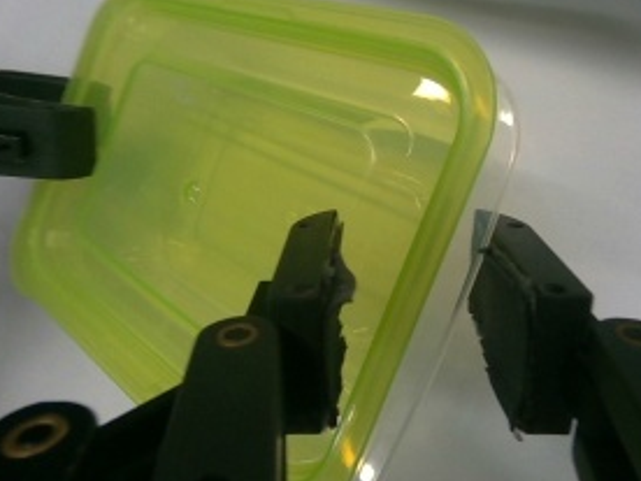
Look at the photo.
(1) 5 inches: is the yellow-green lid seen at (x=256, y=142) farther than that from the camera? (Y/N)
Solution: Y
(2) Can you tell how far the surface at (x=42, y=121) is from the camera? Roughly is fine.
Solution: approx. 14 centimetres
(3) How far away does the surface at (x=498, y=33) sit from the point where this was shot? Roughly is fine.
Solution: approx. 15 centimetres
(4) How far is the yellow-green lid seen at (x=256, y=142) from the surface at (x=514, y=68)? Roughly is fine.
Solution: approx. 9 centimetres
